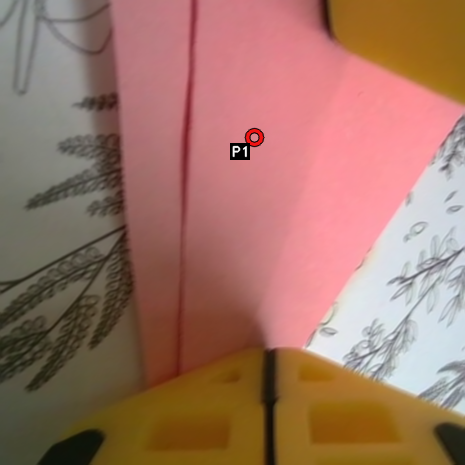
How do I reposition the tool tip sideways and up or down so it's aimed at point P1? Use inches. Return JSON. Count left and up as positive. {"left_in": 0.1, "up_in": 1.8}
